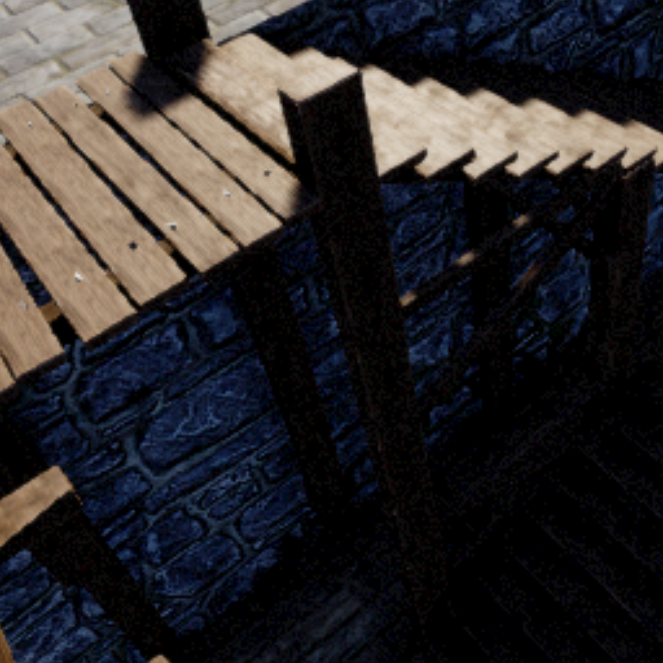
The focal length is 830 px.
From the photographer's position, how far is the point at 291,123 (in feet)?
12.0

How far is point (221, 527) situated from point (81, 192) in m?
4.88

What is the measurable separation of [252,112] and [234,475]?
174 inches

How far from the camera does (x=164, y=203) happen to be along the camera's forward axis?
3954 millimetres

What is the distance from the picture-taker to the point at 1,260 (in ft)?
12.8

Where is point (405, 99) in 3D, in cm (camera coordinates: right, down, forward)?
(48, -151, 514)

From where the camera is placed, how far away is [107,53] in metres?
5.38

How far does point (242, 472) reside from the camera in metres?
8.00

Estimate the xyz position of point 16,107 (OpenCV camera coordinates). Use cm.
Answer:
(-179, -132, 476)

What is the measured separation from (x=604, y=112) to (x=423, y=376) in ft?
12.1

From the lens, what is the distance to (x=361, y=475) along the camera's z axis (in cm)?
933

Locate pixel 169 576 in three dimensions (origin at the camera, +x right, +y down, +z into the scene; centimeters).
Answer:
(-148, 222, 826)

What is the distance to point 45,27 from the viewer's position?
5.74 meters

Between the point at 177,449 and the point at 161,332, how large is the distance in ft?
4.31

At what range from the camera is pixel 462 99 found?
536 cm

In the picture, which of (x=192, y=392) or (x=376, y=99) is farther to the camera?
(x=192, y=392)

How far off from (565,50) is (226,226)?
4819mm

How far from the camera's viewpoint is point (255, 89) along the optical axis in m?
4.43

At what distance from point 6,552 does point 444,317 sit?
6.02m
